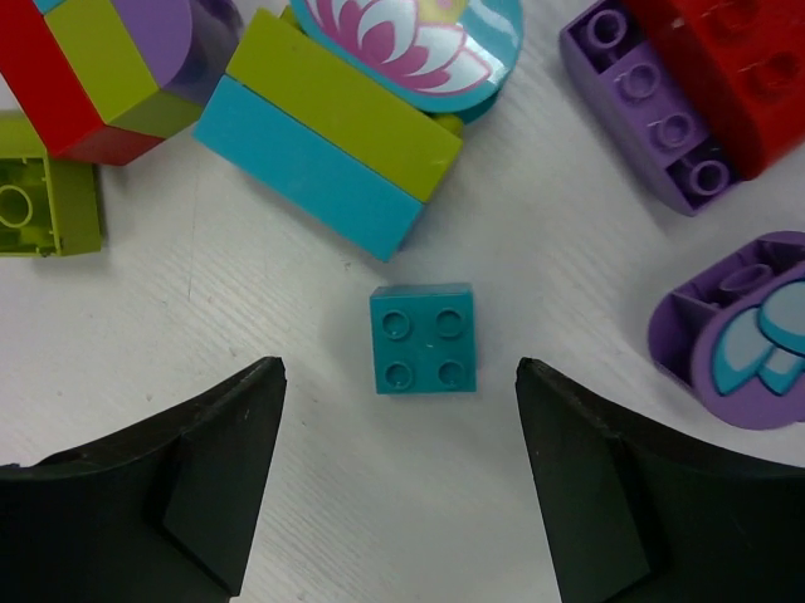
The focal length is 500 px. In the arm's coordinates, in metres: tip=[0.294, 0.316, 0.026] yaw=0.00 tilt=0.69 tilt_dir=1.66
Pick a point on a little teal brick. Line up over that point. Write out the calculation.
Little teal brick: at (423, 323)
Spot straight below the gripper: (398, 368)
Gap right in the image ≈ 0.008 m
Gap up in the image ≈ 0.014 m
Image right, in the arm's axes = (cos(yaw), sin(yaw)) = (cos(0.00), sin(0.00)) = (1.000, 0.000)
Image up, in the arm's axes = (-sin(yaw), cos(yaw)) = (0.000, 1.000)
Move = gap right · image right + gap up · image up = 0.008 · (1.000, 0.000) + 0.014 · (0.000, 1.000) = (0.008, 0.014) m
New position = tip + move = (0.294, 0.316) + (0.008, 0.014) = (0.302, 0.330) m
Distance to move = √(0.008² + 0.014²) = 0.016 m
Lined up before the move (within 0.02 m)? 0.016 < 0.02, so yes
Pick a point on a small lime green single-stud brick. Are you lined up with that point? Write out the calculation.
Small lime green single-stud brick: at (278, 62)
Spot straight below the gripper: (398, 368)
Gap right in the image ≈ -0.028 m
Gap up in the image ≈ 0.084 m
Image right, in the arm's axes = (cos(yaw), sin(yaw)) = (cos(0.00), sin(0.00)) = (1.000, 0.000)
Image up, in the arm's axes = (-sin(yaw), cos(yaw)) = (0.000, 1.000)
Move = gap right · image right + gap up · image up = -0.028 · (1.000, 0.000) + 0.084 · (0.000, 1.000) = (-0.028, 0.084) m
New position = tip + move = (0.294, 0.316) + (-0.028, 0.084) = (0.266, 0.400) m
Distance to move = √((-0.028)² + 0.084²) = 0.089 m
Lined up (within 0.02 m)? 0.089 ≥ 0.02, so no
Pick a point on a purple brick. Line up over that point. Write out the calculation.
Purple brick: at (663, 138)
Spot straight below the gripper: (398, 368)
Gap right in the image ≈ 0.071 m
Gap up in the image ≈ 0.065 m
Image right, in the arm's axes = (cos(yaw), sin(yaw)) = (cos(0.00), sin(0.00)) = (1.000, 0.000)
Image up, in the arm's axes = (-sin(yaw), cos(yaw)) = (0.000, 1.000)
Move = gap right · image right + gap up · image up = 0.071 · (1.000, 0.000) + 0.065 · (0.000, 1.000) = (0.071, 0.065) m
New position = tip + move = (0.294, 0.316) + (0.071, 0.065) = (0.365, 0.381) m
Distance to move = √(0.071² + 0.065²) = 0.096 m
Lined up before the move (within 0.02 m)? 0.096 ≥ 0.02, so no
